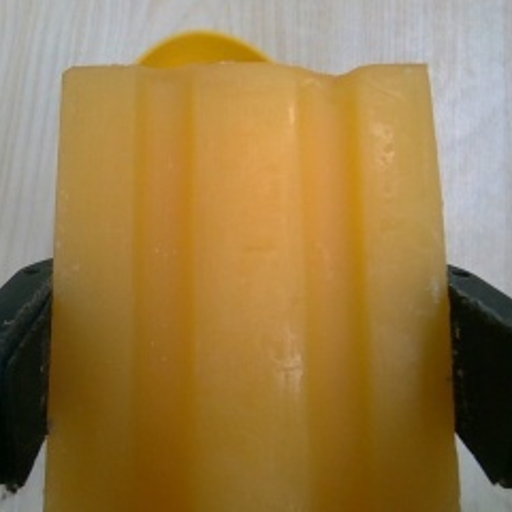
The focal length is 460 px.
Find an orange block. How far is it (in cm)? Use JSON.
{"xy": [248, 289], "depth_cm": 7.4}
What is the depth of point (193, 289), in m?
0.08
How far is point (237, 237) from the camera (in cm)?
7.5
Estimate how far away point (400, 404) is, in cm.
7.5
